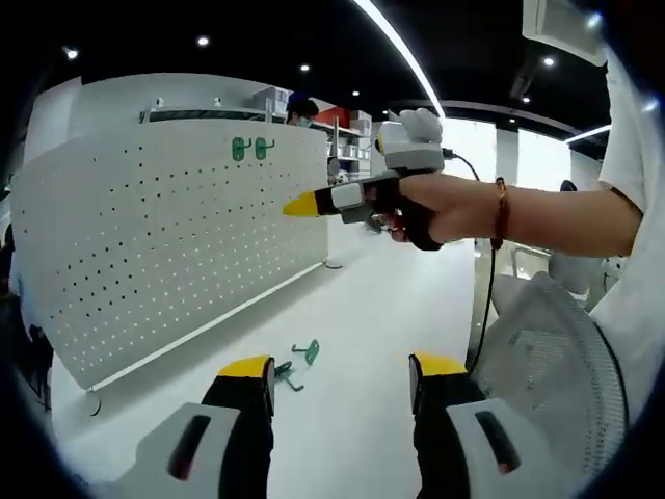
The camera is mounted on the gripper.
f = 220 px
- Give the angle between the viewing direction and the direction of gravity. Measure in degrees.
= 69
